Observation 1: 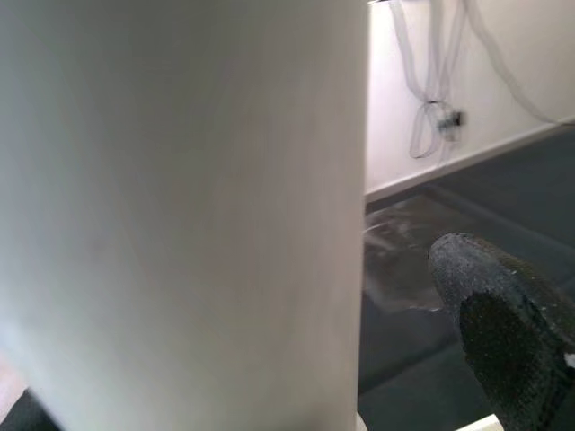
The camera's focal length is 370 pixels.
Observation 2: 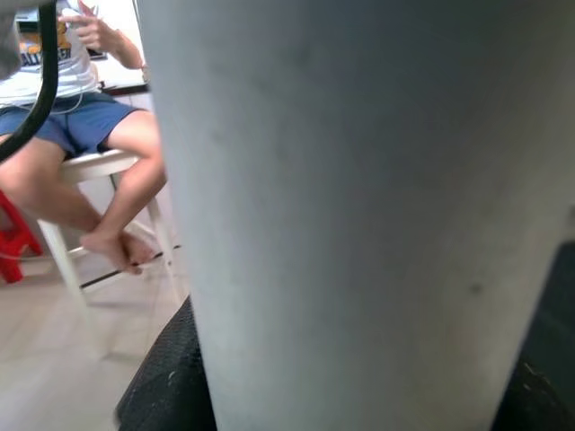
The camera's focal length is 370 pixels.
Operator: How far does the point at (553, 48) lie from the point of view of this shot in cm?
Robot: 4.0
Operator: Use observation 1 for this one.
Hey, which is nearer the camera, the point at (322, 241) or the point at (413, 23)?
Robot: point at (322, 241)
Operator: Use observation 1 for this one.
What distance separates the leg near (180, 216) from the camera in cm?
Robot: 5.4
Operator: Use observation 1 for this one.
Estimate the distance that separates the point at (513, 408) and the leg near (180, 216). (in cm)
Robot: 6.9
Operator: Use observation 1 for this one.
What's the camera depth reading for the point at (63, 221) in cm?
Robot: 5.1
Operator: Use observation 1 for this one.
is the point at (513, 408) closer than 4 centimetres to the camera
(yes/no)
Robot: no
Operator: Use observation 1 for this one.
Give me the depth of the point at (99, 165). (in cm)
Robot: 5.0
